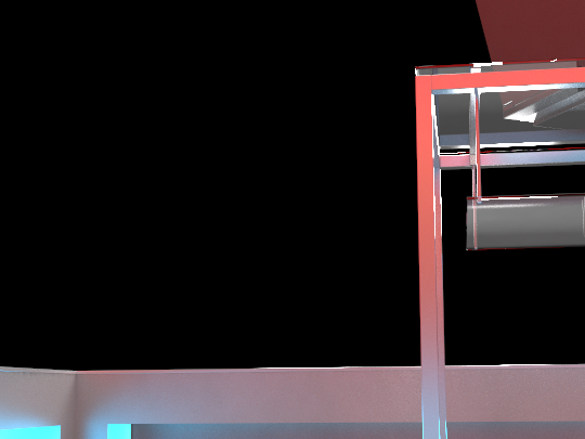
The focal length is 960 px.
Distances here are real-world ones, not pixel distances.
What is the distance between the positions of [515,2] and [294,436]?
62.6 inches

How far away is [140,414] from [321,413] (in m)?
0.52

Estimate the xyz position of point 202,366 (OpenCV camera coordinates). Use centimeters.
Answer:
(-33, 55, 356)

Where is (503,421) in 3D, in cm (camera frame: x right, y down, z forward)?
(57, 55, 257)

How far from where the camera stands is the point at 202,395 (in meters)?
2.73

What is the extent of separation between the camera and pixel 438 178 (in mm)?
2014

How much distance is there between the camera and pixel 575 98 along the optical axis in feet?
5.45

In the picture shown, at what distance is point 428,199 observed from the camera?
4.85 ft

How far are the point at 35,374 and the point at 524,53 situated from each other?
154 cm

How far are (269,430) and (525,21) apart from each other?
161cm

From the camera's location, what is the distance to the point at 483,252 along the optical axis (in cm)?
345

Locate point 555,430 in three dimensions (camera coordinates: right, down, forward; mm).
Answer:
(763, 614, 2732)

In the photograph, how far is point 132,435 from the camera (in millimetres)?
2951

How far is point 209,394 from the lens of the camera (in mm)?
2728

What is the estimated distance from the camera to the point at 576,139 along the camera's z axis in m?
1.93

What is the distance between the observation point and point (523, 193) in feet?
11.4
